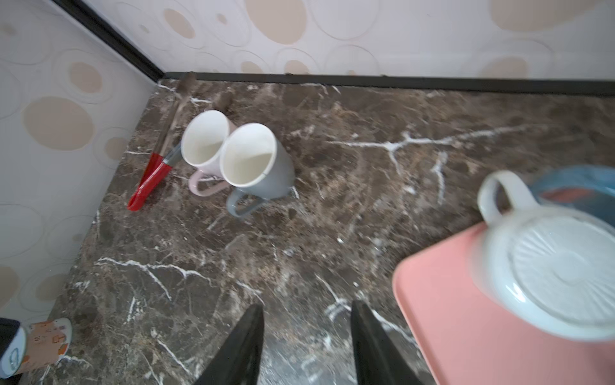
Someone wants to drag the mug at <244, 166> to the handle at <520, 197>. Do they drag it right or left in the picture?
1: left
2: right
2
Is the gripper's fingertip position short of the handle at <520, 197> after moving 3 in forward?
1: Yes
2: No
1
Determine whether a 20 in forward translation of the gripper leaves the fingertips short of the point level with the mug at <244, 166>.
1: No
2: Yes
1
